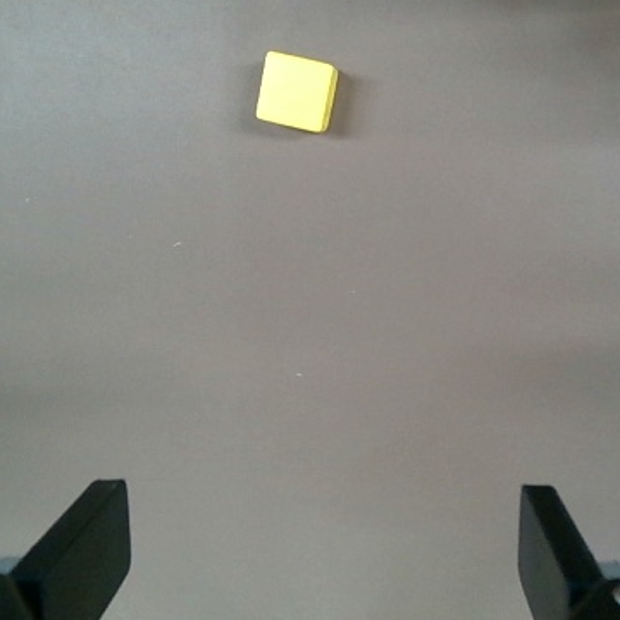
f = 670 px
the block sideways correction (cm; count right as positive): -4.3
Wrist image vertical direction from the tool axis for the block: up
